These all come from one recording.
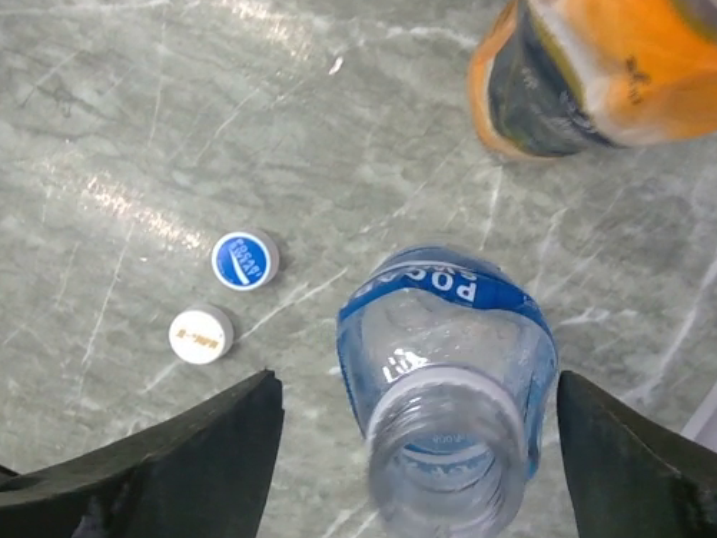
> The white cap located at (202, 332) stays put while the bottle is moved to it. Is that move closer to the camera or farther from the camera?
Farther.
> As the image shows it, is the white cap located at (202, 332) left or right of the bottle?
Left.
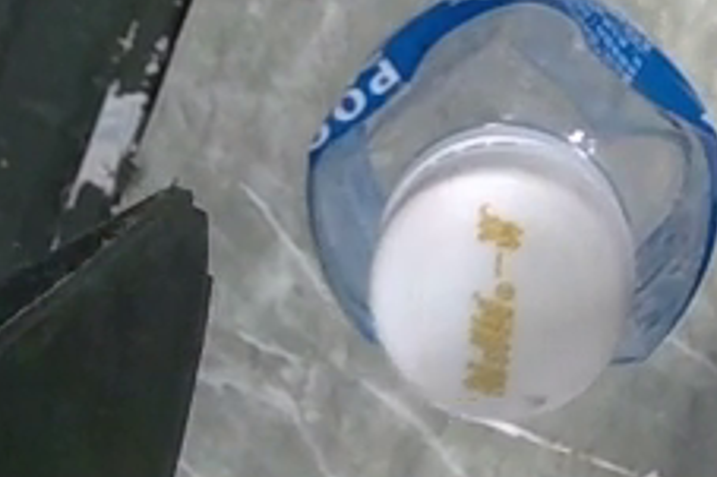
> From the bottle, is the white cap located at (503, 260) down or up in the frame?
Down.
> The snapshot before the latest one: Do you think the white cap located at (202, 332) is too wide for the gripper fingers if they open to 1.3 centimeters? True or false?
True.
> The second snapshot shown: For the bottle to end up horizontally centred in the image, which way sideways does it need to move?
Left.
